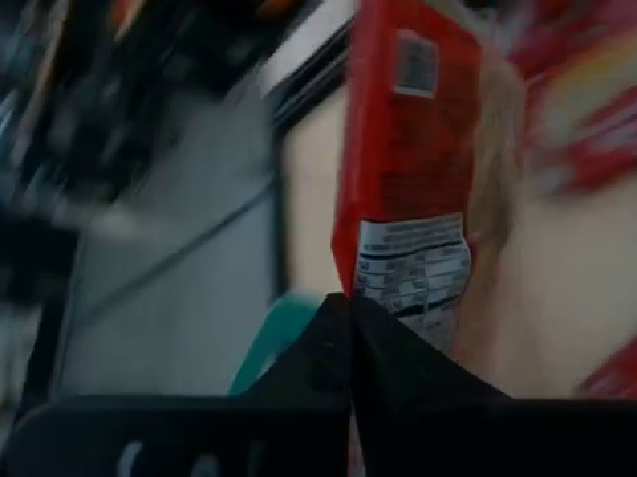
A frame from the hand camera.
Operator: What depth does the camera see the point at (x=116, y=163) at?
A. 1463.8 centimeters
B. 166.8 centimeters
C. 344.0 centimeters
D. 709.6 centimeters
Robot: C
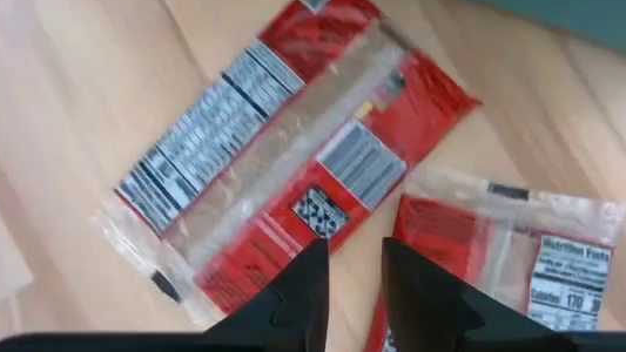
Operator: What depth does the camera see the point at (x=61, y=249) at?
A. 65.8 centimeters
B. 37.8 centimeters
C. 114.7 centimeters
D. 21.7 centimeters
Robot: D
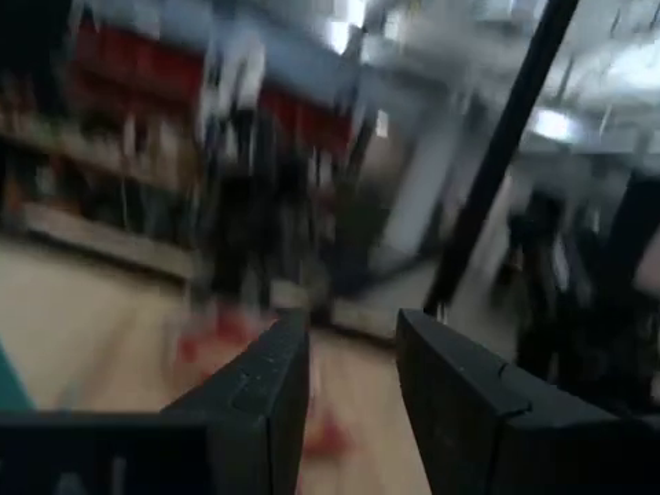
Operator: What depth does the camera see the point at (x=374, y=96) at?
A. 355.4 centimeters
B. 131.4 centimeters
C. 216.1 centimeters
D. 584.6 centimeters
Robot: A
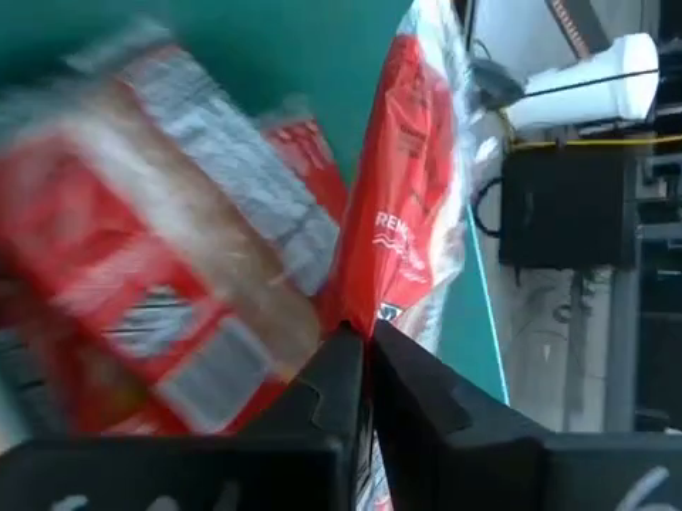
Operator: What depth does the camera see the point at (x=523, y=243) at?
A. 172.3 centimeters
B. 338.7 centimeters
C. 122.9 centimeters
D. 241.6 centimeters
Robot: D
